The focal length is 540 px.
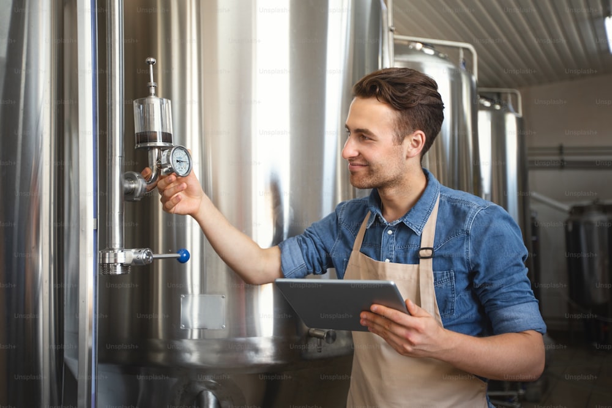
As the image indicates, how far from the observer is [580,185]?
770 cm

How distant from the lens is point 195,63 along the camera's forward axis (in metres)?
1.76

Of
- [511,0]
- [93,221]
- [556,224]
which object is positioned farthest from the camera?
[556,224]

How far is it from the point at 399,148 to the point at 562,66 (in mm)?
6986

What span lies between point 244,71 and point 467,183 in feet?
7.86

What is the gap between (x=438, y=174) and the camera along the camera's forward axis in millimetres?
3357

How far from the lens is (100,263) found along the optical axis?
4.47ft

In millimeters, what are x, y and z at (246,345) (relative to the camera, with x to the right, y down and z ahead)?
(-193, 456, 1747)

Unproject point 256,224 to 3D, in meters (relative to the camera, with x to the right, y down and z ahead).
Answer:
(-0.16, 0.07, 1.78)

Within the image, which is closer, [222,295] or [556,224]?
[222,295]

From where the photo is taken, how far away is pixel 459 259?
1416 mm

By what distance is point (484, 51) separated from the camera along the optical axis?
6793 mm

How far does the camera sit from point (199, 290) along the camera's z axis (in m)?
1.75

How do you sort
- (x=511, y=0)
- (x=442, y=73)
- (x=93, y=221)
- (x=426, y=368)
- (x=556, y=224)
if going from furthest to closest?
(x=556, y=224), (x=511, y=0), (x=442, y=73), (x=426, y=368), (x=93, y=221)

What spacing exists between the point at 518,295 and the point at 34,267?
4.61ft

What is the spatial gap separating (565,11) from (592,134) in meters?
2.74

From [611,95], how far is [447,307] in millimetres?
7551

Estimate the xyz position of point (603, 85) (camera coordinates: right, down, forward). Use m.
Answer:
(4.25, -1.69, 7.74)

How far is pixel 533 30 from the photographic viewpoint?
6023 millimetres

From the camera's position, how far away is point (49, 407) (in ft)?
5.64

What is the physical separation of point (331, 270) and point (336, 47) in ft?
2.63

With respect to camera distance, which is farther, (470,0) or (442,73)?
(470,0)

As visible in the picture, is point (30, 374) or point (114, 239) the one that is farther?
point (30, 374)
